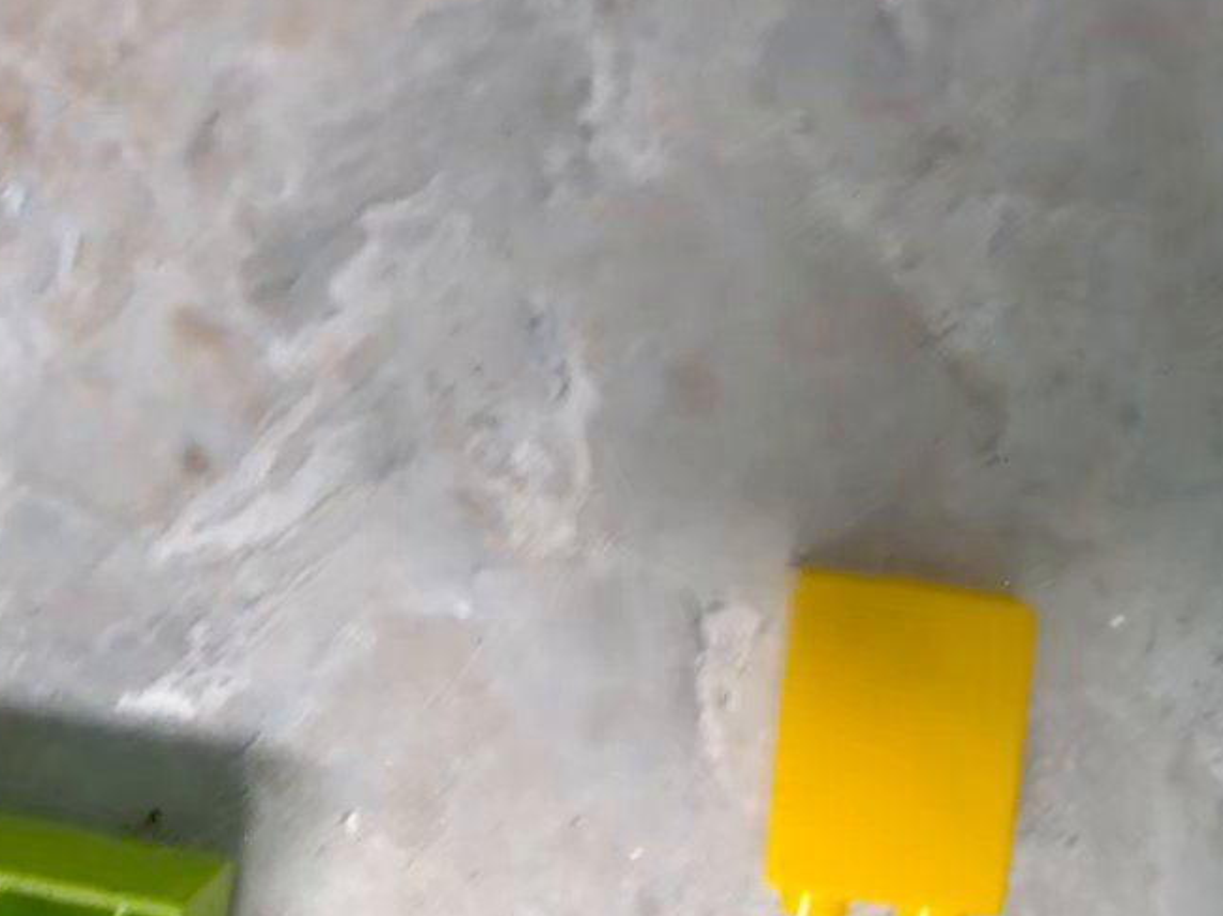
### What width must the gripper clear to close on the yellow lego brick? Use a full sentence.
For the yellow lego brick, the width is 0.032 metres.

### How far off is the yellow lego brick from whoever took this picture? Use a full sentence.
Measured from the camera, the yellow lego brick is 0.166 metres away.

